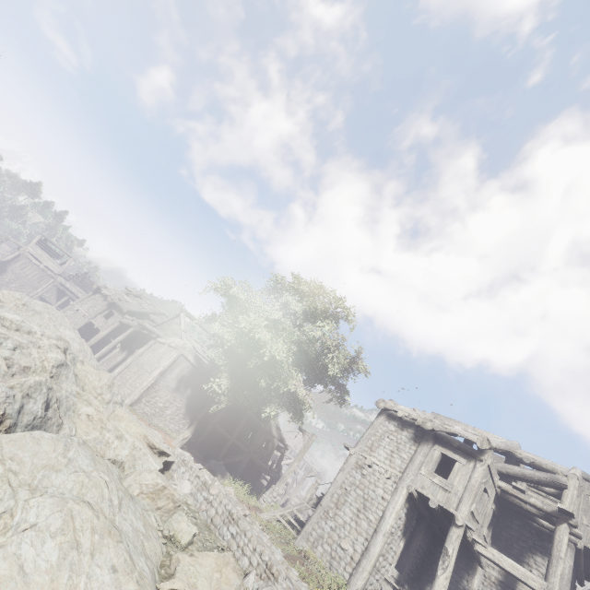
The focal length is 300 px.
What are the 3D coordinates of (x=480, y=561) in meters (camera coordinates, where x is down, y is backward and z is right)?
(11.52, -12.73, 8.02)

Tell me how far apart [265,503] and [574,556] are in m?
14.5

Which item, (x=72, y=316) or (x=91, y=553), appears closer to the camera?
(x=91, y=553)

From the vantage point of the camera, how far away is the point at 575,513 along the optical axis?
43.3 feet

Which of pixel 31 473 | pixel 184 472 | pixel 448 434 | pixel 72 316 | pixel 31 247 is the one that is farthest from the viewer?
pixel 31 247

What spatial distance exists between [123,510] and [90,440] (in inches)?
149

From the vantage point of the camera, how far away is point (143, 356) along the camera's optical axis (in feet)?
79.8

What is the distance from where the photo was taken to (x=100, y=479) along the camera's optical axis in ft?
19.6

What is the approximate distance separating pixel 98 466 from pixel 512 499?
1695 centimetres

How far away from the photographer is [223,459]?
2262cm

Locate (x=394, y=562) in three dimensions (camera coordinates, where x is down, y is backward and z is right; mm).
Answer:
(11263, -12406, 4168)

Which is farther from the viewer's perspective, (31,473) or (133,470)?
(133,470)

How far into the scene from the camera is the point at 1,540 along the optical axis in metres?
4.07

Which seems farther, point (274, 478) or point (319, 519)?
point (274, 478)

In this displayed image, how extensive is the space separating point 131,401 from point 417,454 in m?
17.6

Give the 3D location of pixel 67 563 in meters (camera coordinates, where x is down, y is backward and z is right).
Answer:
(3.67, -4.03, -3.10)

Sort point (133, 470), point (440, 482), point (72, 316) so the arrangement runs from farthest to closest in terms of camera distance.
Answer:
point (72, 316) > point (440, 482) > point (133, 470)

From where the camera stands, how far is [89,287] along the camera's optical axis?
49406 millimetres

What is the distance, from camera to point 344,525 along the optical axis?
12570 mm

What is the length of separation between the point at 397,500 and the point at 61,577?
1232cm

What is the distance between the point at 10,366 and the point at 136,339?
2280 centimetres

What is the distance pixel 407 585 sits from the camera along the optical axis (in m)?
13.4

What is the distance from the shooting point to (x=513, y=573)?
11188 mm
